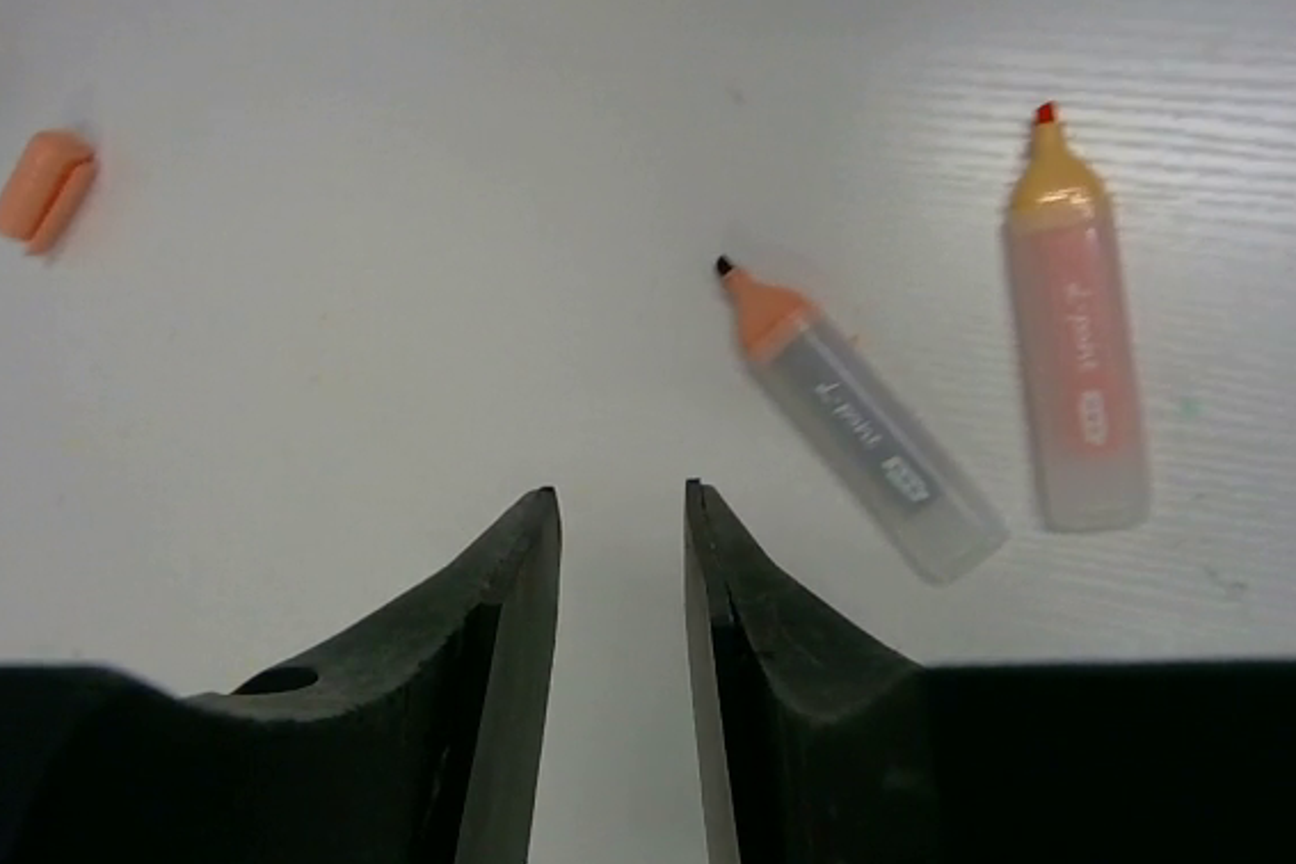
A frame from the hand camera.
| length (the grey-bodied marker seen at (x=867, y=437)) (centimetres) | 10.5 |
| the pink-bodied marker seen at (x=1070, y=355) measured length (centimetres) | 10.6 |
| width of the grey-bodied marker seen at (x=867, y=437) in scene (centimetres) | 2.6 |
| the pink-bodied marker seen at (x=1070, y=355) z-depth (centimetres) | 21.5 |
